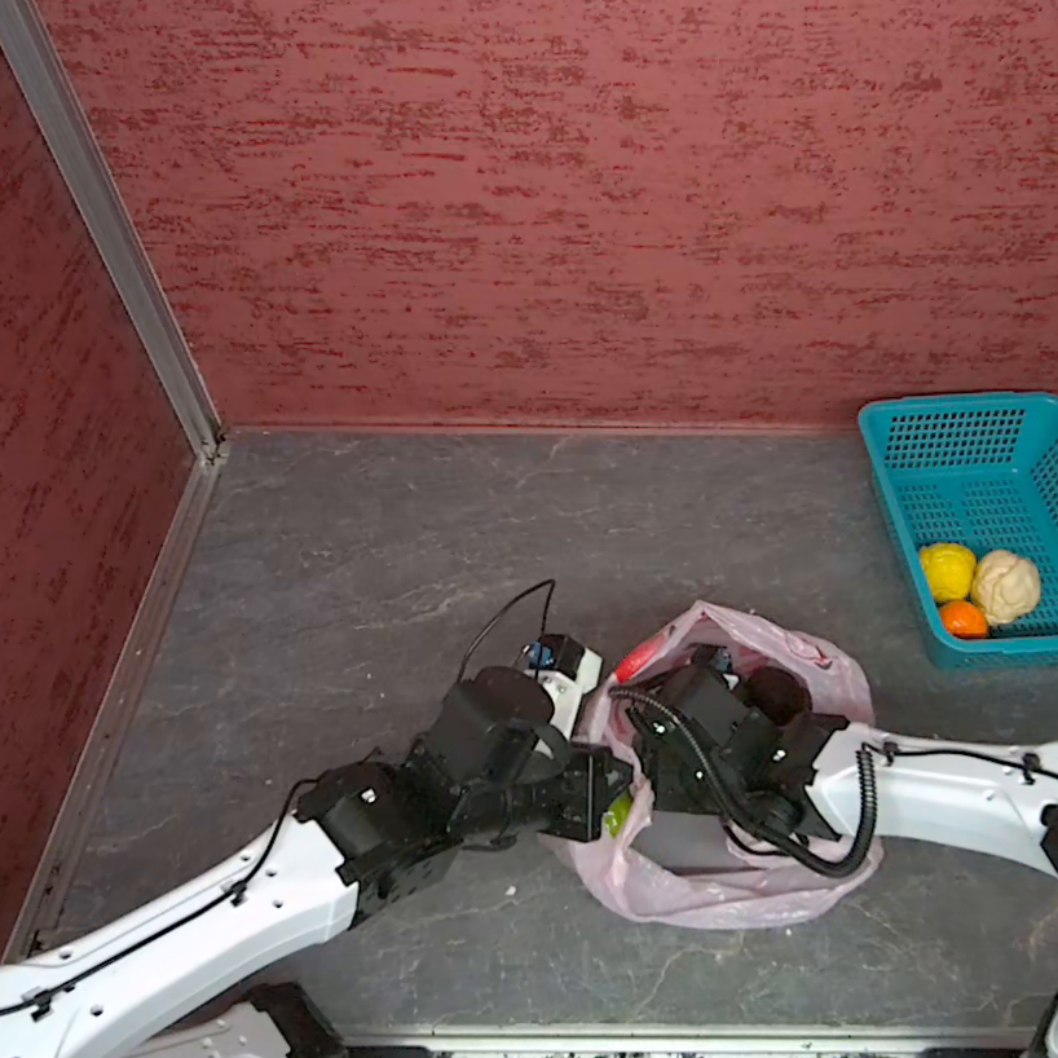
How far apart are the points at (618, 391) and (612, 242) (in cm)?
22.3
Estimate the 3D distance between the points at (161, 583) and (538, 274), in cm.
59.3
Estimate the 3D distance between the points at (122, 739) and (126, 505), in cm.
27.7
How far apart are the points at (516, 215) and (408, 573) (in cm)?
42.4
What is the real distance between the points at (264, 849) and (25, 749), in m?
0.527
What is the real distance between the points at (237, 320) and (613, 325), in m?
0.456
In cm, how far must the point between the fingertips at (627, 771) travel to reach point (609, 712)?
7.4
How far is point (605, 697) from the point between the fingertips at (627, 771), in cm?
8.9
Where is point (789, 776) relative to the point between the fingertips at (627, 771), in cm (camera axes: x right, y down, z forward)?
10.8, -3.3, -13.6
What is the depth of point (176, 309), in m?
1.131
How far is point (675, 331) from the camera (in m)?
1.140
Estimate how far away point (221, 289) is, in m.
1.102
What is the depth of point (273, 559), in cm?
110.6
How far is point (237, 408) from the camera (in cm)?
125.4
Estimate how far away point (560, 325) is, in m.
1.133
